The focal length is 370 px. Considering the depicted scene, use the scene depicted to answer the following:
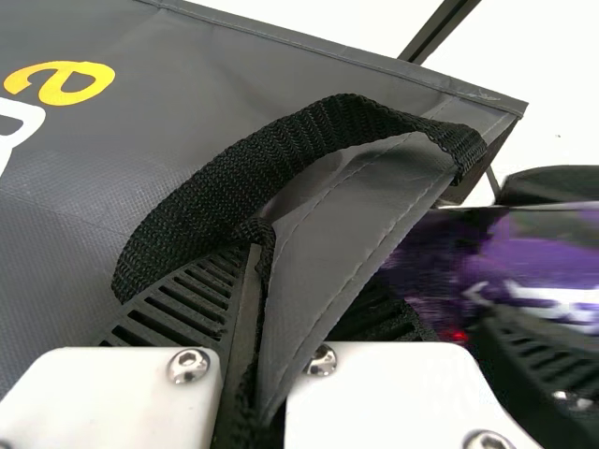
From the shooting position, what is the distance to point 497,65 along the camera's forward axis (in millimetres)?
467

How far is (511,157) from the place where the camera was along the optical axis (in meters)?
0.570

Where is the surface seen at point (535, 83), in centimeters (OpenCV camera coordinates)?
(33.9, -19.4, 51.8)

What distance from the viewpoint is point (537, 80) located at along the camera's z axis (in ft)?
1.678

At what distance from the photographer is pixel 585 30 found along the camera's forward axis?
1.430 feet

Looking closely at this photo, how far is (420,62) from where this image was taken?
0.435m

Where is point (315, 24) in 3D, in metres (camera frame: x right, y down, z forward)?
(0.016, -0.194, 0.362)

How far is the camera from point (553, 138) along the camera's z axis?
63.8 centimetres

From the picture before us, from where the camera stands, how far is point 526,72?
0.492 metres

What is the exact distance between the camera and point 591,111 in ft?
2.017

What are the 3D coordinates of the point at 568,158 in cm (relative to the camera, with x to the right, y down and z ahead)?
(47.4, -10.6, 63.7)

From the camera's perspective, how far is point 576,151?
655 mm
